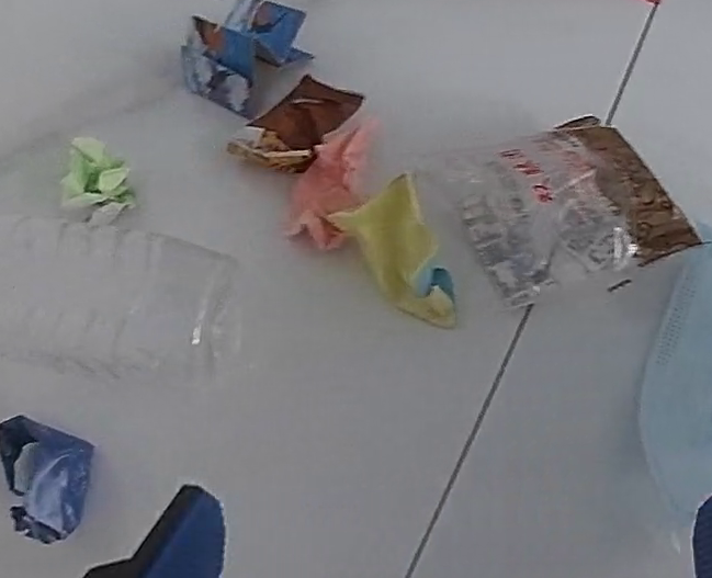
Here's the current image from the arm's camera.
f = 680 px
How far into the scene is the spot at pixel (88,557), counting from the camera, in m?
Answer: The spot at pixel (88,557) appears at a camera distance of 0.251 m.
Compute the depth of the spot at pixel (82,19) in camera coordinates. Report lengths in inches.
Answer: The z-distance from the camera to the spot at pixel (82,19) is 15.6 in.
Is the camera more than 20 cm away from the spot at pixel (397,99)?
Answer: yes
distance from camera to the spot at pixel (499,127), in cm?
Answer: Looking through the camera, the spot at pixel (499,127) is about 33.9 cm away.
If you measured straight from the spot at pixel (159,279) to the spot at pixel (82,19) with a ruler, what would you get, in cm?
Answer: The straight-line distance between the spot at pixel (159,279) and the spot at pixel (82,19) is 26.0 cm.
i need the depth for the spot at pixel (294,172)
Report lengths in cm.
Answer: In camera coordinates, the spot at pixel (294,172) has a depth of 33.0 cm.
